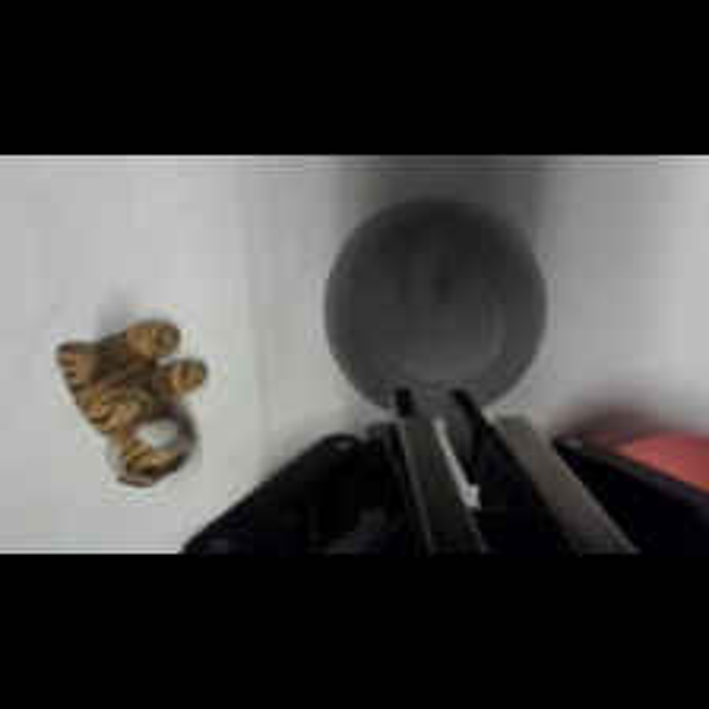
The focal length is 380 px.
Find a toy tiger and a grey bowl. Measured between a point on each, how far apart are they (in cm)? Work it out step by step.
Toy tiger: pixel (115, 381), depth ≈ 30.0 cm
Grey bowl: pixel (428, 299), depth ≈ 24.7 cm
Gap in the image plane ≈ 24.2 cm
Depth gap = 30.0 - 24.7 = 5.3 cm
Distance = sqrt(gap in the image plane^2 + depth gap^2) = sqrt(24.2^2 + 5.3^2) = 24.8 cm
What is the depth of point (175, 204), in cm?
30.5
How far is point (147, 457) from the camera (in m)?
0.307
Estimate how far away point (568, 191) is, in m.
0.281
